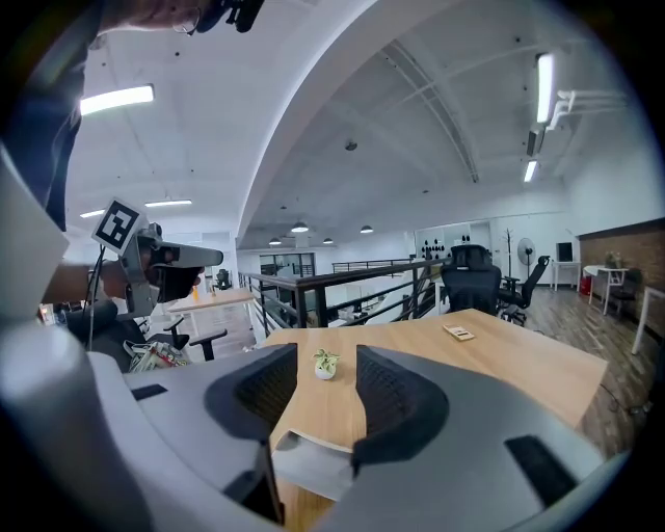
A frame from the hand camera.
farther-by the spot at pixel (250, 255) vs the spot at pixel (463, 213)	6 feet
the spot at pixel (319, 180) depth	13 feet
sensor-to-spot at pixel (224, 139) distance	6 feet
farther item, the spot at pixel (197, 253) vs the spot at pixel (454, 298)	the spot at pixel (454, 298)
direct distance the spot at pixel (197, 253)–the spot at pixel (454, 298)	5 feet
distance the spot at pixel (319, 180) to the spot at pixel (224, 139)	8 feet
